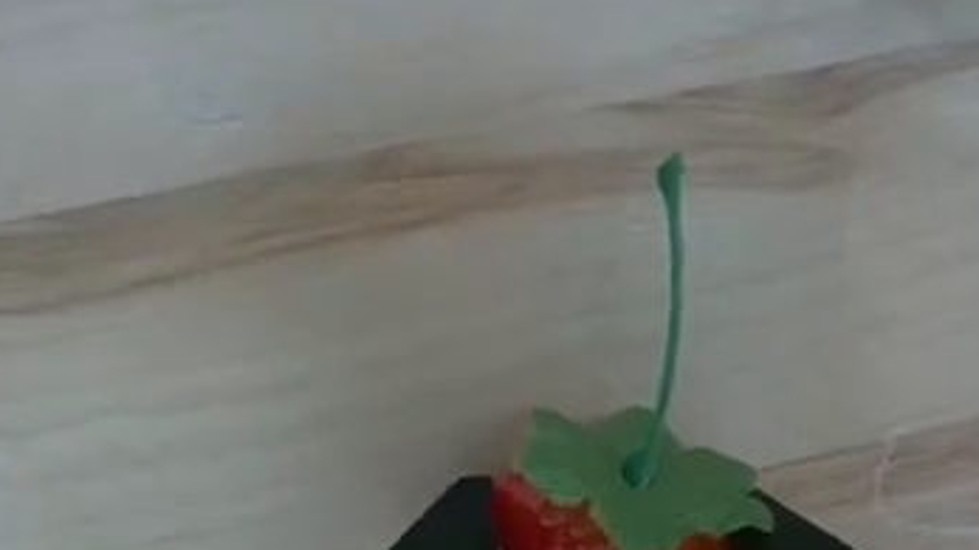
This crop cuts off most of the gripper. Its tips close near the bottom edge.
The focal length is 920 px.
(1) How should I move — left/right, up/down — so the gripper aims at the small strawberry? (in m) Reply in plain English.
Solution: In its own frame, the gripper should go toward the small strawberry by 0.002 m to the left and 0.011 m up.
